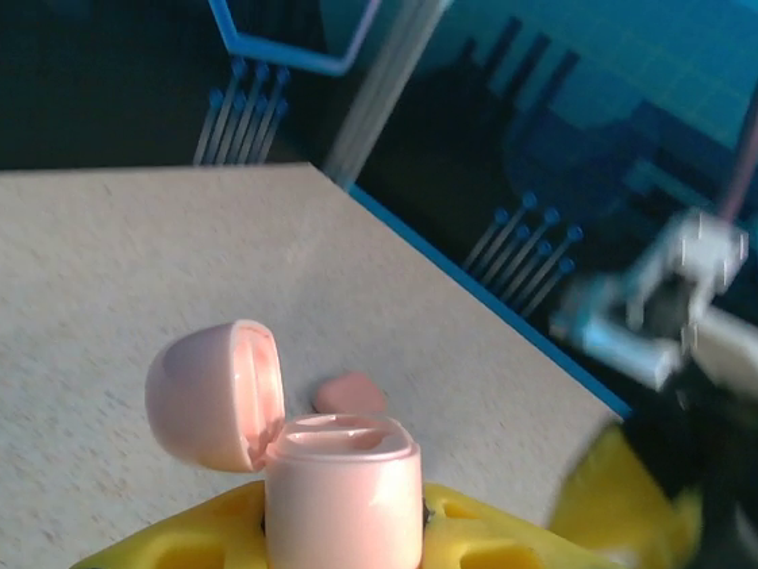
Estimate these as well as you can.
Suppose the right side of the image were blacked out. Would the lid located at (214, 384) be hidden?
no

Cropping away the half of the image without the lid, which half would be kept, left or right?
left

